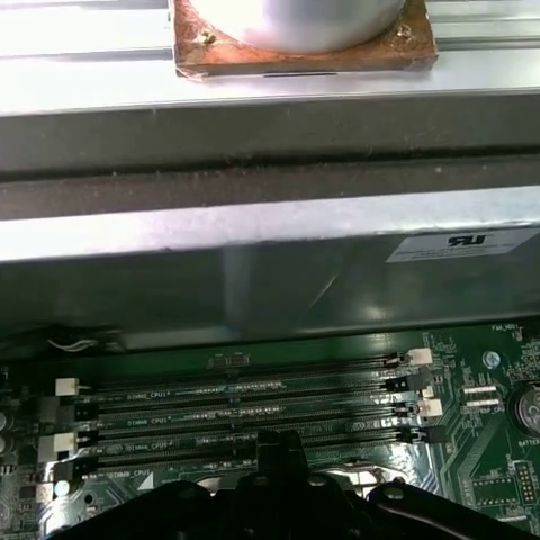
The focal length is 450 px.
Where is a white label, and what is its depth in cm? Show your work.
Pixel: (484, 242)
Edge pixels: (395, 249), (526, 240)
Size in the image = sqrt((526 - 395)**2 + (249 - 240)**2) = 131 px
Actual size ~ 3.0 cm
Distance = focal length * actual size / size in the image = 450 * 3.0 / 131 = 10.3 cm
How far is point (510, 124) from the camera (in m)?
0.058
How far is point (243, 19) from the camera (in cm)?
24.7
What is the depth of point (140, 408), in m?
0.186
